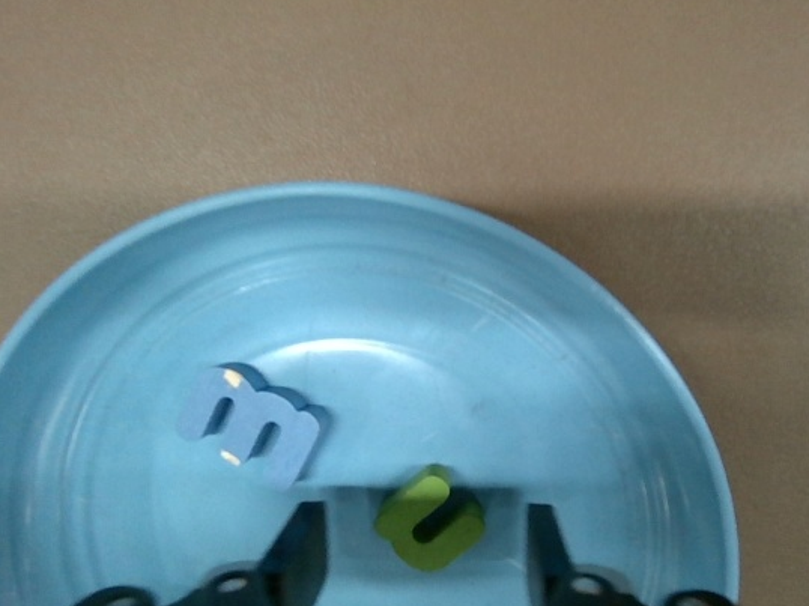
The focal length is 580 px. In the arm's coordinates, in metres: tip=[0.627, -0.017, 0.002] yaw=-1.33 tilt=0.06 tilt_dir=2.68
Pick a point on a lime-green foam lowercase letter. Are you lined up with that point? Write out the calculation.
Lime-green foam lowercase letter: at (430, 519)
Spot straight below the gripper: (423, 553)
Offset right in the picture ~ 0.003 m
Offset up in the picture ~ 0.011 m
Picture right, in the arm's axes = (cos(yaw), sin(yaw)) = (cos(-1.33), sin(-1.33)) = (0.238, -0.971)
Picture up, in the arm's axes = (-sin(yaw), cos(yaw)) = (0.971, 0.238)
Move = offset right * picture right + offset up * picture up = 0.003 * (0.238, -0.971) + 0.011 * (0.971, 0.238) = (0.011, 0.000) m
Goal = tip + move = (0.627, -0.017) + (0.011, 0.000) = (0.638, -0.017) m
Distance to move = sqrt(0.011**2 + 0.000**2) = 0.011 m
Lined up (within 0.02 m)? 0.011 < 0.02, so yes
